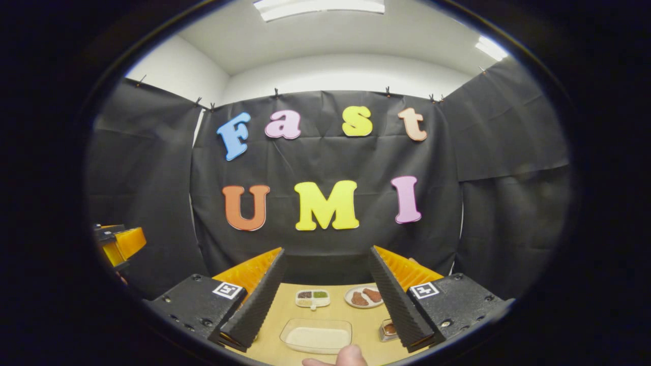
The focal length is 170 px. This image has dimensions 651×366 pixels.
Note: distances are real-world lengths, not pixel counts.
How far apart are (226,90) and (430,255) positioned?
2.51 meters

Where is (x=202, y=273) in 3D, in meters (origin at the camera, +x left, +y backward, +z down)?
(0.793, -0.671, 0.632)

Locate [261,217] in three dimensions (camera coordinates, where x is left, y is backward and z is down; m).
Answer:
(0.369, -0.862, 0.202)

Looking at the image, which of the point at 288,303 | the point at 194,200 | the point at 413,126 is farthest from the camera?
the point at 413,126

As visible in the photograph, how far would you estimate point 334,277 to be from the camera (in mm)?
823

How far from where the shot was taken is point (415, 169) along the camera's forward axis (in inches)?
36.02

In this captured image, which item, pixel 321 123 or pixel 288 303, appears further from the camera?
pixel 321 123

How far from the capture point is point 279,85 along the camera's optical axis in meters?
1.19

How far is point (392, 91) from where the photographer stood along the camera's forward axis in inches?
43.14

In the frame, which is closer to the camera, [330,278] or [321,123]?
[330,278]

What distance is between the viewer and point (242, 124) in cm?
91.9

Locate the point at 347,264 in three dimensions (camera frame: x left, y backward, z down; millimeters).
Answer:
(-117, -834, 501)

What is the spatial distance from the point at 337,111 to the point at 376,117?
271 millimetres

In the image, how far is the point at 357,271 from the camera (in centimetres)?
82.6

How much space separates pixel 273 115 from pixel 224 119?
1.237 ft

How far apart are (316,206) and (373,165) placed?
0.43m

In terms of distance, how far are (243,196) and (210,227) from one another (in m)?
0.33

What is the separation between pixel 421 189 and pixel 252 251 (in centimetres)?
110.1

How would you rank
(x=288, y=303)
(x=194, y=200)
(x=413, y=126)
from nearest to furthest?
(x=288, y=303) < (x=194, y=200) < (x=413, y=126)

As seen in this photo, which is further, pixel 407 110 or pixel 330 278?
pixel 407 110

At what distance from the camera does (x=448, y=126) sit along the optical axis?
927 mm

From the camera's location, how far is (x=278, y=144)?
0.94m

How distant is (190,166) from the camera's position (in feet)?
2.67
